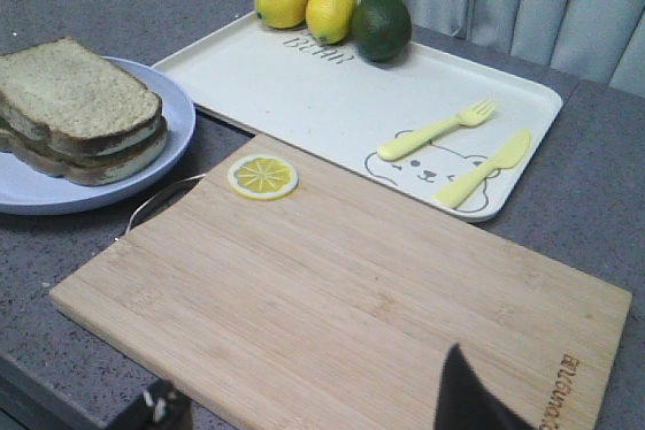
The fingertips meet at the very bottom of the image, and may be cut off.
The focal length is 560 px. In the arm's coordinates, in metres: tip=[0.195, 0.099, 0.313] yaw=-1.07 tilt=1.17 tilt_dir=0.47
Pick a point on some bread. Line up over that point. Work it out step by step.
Bread: at (60, 86)
Going straight down, the gripper lands: below the image
Offset right in the image ≈ -0.192 m
Offset up in the image ≈ 0.373 m
Image right, in the arm's axes = (cos(yaw), sin(yaw)) = (cos(-1.07), sin(-1.07)) = (0.480, -0.877)
Image up, in the arm's axes = (-sin(yaw), cos(yaw)) = (0.877, 0.480)
Move = offset right * image right + offset up * image up = -0.192 * (0.480, -0.877) + 0.373 * (0.877, 0.480) = (0.235, 0.347) m
New position = tip + move = (0.195, 0.099) + (0.235, 0.347) = (0.430, 0.446) m
Length of the move = sqrt(0.235^2 + 0.347^2) = 0.419 m
Lined up before moving (within 0.02 m)? 0.419 >= 0.02, so no
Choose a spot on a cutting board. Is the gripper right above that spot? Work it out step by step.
Cutting board: at (336, 299)
Going straight down, the gripper lands: below the image
Offset right in the image ≈ 0.031 m
Offset up in the image ≈ 0.198 m
Image right, in the arm's axes = (cos(yaw), sin(yaw)) = (cos(-1.07), sin(-1.07)) = (0.480, -0.877)
Image up, in the arm's axes = (-sin(yaw), cos(yaw)) = (0.877, 0.480)
Move = offset right * image right + offset up * image up = 0.031 * (0.480, -0.877) + 0.198 * (0.877, 0.480) = (0.189, 0.068) m
New position = tip + move = (0.195, 0.099) + (0.189, 0.068) = (0.384, 0.167) m
Length of the move = sqrt(0.189^2 + 0.068^2) = 0.201 m
Lined up (within 0.02 m)? 0.201 >= 0.02, so no
